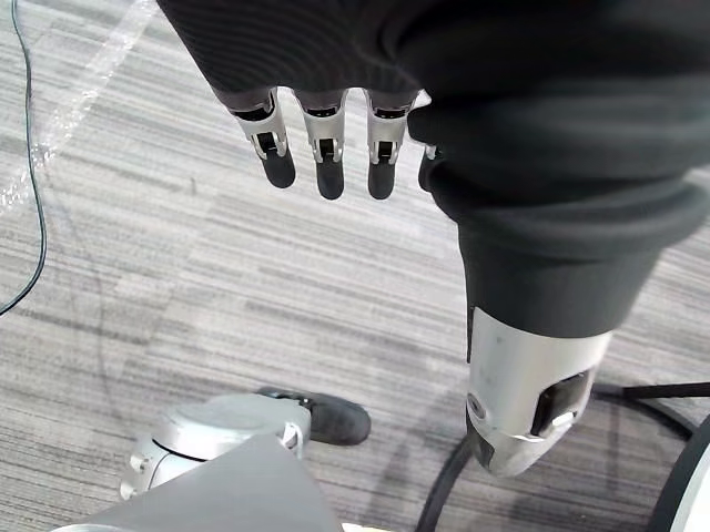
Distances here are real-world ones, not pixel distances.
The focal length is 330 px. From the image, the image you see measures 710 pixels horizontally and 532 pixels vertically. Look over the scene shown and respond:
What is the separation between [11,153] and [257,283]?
0.474 metres

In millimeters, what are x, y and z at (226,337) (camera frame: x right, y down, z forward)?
(-224, 102, 542)

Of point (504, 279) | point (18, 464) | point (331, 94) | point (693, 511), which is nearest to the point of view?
point (504, 279)

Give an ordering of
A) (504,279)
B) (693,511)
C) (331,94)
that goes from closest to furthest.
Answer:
(504,279) → (331,94) → (693,511)

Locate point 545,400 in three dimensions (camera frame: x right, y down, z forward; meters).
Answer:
(0.043, 0.030, 0.081)

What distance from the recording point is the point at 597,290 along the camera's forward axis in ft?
0.205

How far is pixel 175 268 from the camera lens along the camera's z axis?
0.565 meters

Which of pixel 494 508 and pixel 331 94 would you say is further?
pixel 494 508

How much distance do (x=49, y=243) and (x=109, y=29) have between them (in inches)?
18.62

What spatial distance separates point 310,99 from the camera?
127mm

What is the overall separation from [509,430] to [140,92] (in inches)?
32.76

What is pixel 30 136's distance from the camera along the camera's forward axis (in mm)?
578

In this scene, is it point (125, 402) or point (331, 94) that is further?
point (125, 402)

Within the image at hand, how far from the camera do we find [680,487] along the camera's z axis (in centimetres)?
28.7

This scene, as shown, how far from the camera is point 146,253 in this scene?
56.5cm

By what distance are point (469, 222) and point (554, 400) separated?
49mm

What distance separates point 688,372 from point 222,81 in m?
0.935

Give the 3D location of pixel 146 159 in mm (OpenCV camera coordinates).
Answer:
(-398, -211, 613)

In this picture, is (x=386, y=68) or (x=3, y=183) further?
(x=3, y=183)

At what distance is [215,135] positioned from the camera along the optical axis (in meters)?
0.656

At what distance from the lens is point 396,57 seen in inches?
2.38

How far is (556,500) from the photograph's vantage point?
541 millimetres

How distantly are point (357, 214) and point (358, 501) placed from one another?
0.482 m
